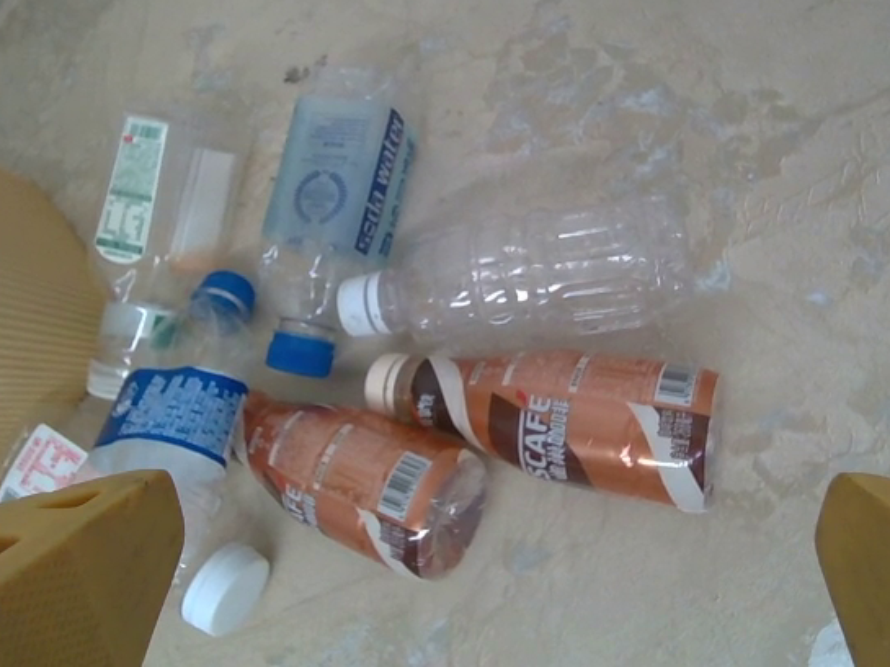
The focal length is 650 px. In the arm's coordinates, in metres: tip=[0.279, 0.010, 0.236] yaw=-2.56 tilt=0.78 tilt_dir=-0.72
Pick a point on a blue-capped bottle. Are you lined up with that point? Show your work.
Blue-capped bottle: at (332, 213)
Spot straight below the gripper: (612, 474)
Error right in the picture: about -0.129 m
Error up in the picture: about 0.120 m
Picture right, in the arm's axes = (cos(yaw), sin(yaw)) = (cos(-2.56), sin(-2.56)) = (-0.836, -0.549)
Picture up, in the arm's axes = (-sin(yaw), cos(yaw)) = (0.549, -0.836)
Move = error right * picture right + error up * picture up = -0.129 * (-0.836, -0.549) + 0.120 * (0.549, -0.836) = (0.174, -0.029) m
Goal = tip + move = (0.279, 0.010) + (0.174, -0.029) = (0.453, -0.019) m
Length of the move = sqrt(0.174^2 + (-0.029)^2) = 0.176 m
Lined up (within 0.02 m)? 0.176 >= 0.02, so no
